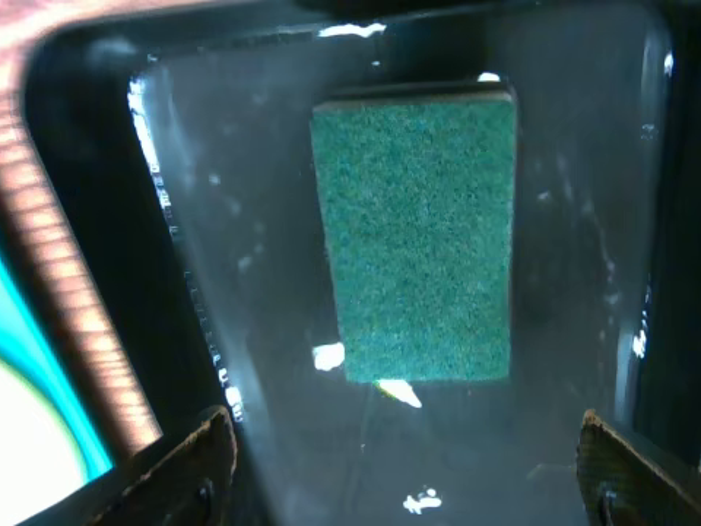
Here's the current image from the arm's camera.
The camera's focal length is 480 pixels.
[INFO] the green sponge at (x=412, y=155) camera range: 12.8 centimetres
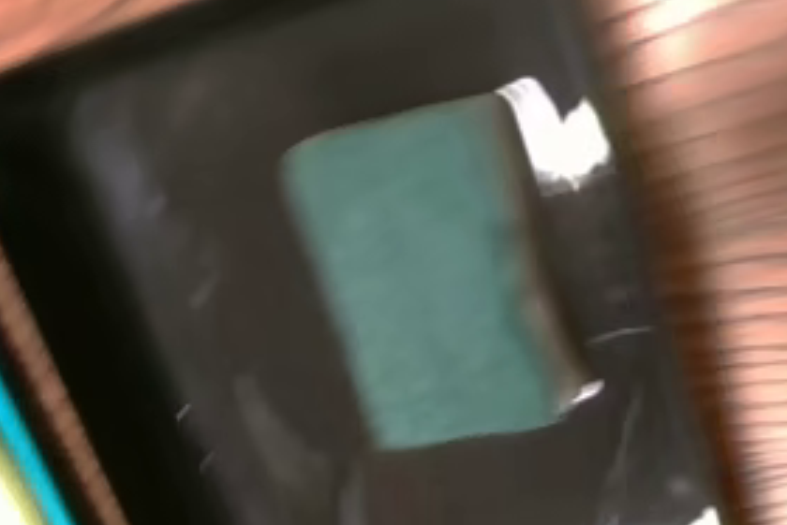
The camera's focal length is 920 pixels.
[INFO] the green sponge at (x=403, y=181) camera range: 23.3 centimetres
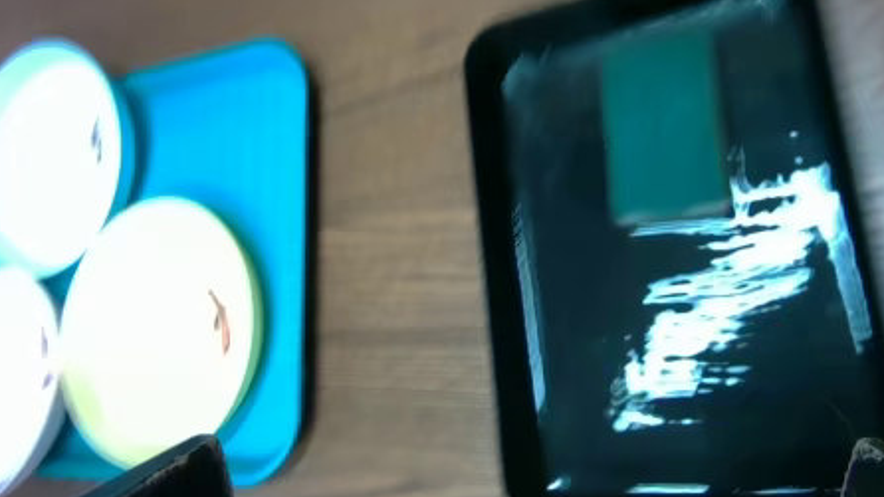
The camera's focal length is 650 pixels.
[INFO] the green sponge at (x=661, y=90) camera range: 32.6 centimetres
